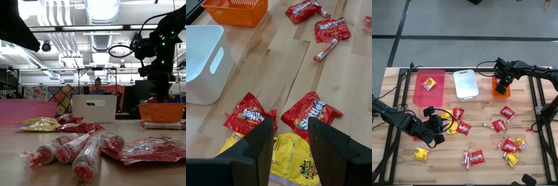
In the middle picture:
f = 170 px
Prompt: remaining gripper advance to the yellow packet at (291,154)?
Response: ~96 mm

